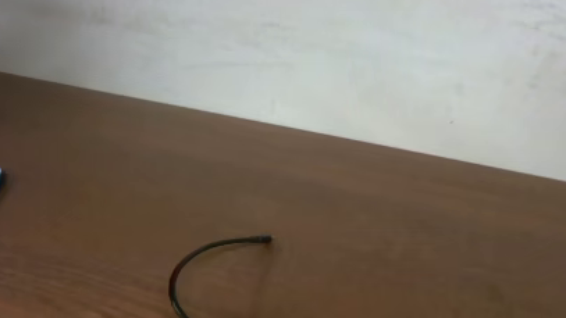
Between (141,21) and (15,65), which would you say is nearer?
(141,21)

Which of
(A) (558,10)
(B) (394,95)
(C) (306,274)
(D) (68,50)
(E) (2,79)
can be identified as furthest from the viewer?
(E) (2,79)

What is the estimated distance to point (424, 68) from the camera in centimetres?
57.9

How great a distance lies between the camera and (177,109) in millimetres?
771

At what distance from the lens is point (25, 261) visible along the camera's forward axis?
408 mm

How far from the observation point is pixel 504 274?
0.379 metres

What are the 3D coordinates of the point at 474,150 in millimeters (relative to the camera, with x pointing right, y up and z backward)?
(261, 12, -588)

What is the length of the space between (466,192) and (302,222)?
209mm

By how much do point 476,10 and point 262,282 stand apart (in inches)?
15.91

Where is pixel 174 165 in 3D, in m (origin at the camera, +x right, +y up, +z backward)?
(-0.132, -0.010, -0.582)

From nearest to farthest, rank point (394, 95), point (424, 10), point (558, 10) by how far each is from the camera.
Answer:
1. point (558, 10)
2. point (424, 10)
3. point (394, 95)

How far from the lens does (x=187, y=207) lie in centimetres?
49.0

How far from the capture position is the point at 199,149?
627 millimetres

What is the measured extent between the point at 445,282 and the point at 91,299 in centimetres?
28.8

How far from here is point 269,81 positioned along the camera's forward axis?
69.1 cm

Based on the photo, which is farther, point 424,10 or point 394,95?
point 394,95

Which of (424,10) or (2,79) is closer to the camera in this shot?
(424,10)

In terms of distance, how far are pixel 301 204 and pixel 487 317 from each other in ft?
0.746

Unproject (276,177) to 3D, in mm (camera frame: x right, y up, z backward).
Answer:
(-7, -23, -555)

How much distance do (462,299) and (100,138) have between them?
1.706 feet

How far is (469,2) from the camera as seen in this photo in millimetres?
526

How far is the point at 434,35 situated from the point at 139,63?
479 millimetres

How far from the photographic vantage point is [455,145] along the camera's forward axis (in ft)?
1.958
